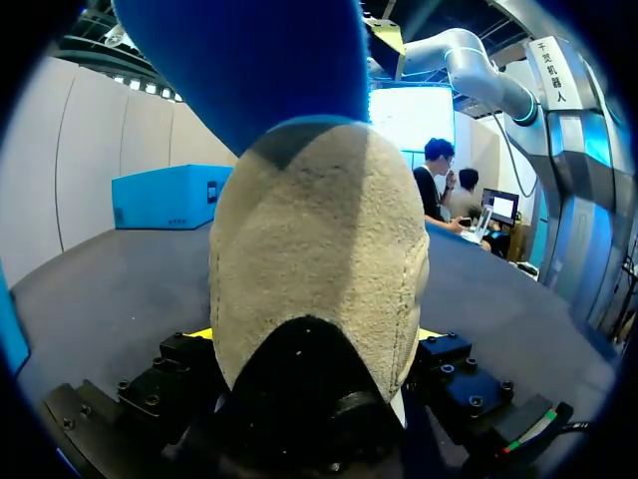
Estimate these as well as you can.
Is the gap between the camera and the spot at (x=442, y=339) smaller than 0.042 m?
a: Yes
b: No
b
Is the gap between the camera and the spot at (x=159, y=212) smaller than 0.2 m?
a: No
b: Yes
a
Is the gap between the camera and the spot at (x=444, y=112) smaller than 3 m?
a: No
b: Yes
b
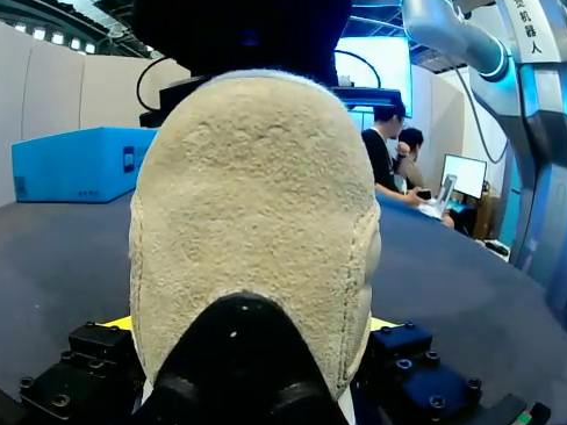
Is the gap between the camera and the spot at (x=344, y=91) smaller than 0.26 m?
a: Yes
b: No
a
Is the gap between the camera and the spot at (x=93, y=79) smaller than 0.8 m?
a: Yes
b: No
b
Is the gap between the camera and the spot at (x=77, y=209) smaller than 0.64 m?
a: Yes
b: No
a
